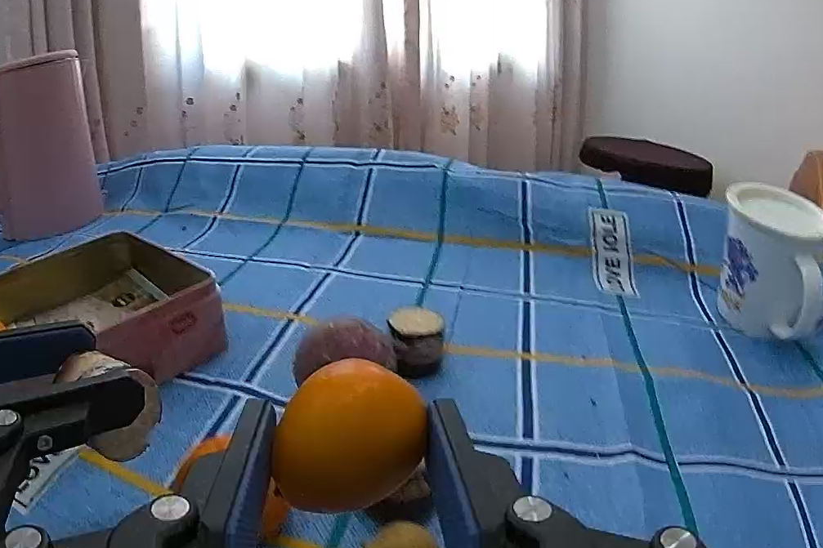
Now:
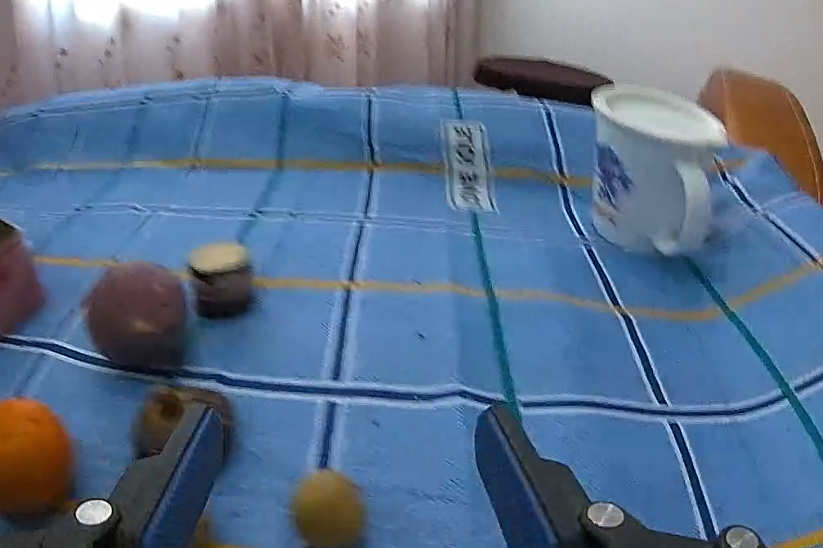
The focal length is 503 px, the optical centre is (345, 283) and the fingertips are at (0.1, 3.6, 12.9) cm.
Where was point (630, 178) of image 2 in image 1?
[756, 269]
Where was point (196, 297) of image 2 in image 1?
[395, 356]
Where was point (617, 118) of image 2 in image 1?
[747, 213]
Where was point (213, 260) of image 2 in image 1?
[414, 324]
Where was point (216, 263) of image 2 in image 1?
[417, 326]
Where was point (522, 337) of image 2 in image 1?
[672, 407]
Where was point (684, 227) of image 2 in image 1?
[800, 315]
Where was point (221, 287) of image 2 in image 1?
[418, 349]
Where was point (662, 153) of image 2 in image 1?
[784, 247]
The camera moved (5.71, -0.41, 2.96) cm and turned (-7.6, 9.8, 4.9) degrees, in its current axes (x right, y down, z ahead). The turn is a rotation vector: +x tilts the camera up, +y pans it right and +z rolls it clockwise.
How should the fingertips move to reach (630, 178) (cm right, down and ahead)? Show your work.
Match in image 1: (756, 269)
Lens distortion: too large to triangulate
Estimated depth ≈ 28.1 cm
Right of the camera ≈ 18.3 cm
Down from the camera ≈ -6.7 cm
From the fingertips = (right, down, depth) - fingertips = (18.3, -6.7, 28.1) - (0.1, 3.6, 12.9) = (18.2, -10.3, 15.2) cm
Would the fingertips close on that exact spot? no
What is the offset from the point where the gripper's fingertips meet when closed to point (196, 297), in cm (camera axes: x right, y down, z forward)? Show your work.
Match in image 1: (395, 356)
Lens distortion: small
Corrected for the turn = (395, 356) rotated by (7.6, -9.8, -4.9) degrees = (312, 288)
Parallax in x = 312 - 196 = 116 px
Pixels from centre = 312 - 345 = -33 px
Depth = (focal length × move right - pixels from centre × move ahead) / parallax = (503 × 5.71 - (-33) × 2.96) / 116 = (2872.13 - (-97.68)) / 116 = 2969.81 / 116 = 25.6 cm
Right of the camera ≈ -7.8 cm
Down from the camera ≈ 0.8 cm
From the fingertips = (right, down, depth) - fingertips = (-7.8, 0.8, 25.6) - (0.1, 3.6, 12.9) = (-7.9, -2.8, 12.7) cm
Would the fingertips close on that exact spot? no
